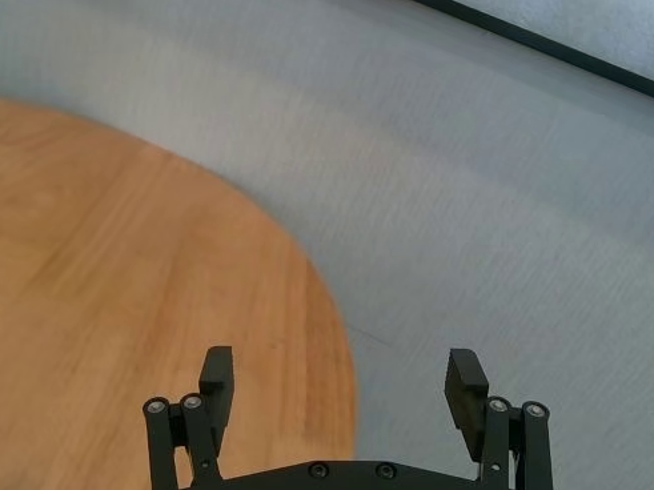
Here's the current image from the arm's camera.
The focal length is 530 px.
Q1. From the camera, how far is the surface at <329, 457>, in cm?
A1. 31.7 centimetres

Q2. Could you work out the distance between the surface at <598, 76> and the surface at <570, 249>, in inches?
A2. 6.6 inches

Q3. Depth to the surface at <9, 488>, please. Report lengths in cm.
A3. 23.7 centimetres

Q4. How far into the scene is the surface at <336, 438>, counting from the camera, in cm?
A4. 33.0 centimetres

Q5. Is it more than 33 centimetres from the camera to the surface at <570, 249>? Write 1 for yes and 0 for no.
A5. 1

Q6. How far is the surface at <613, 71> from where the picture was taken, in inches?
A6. 17.3 inches

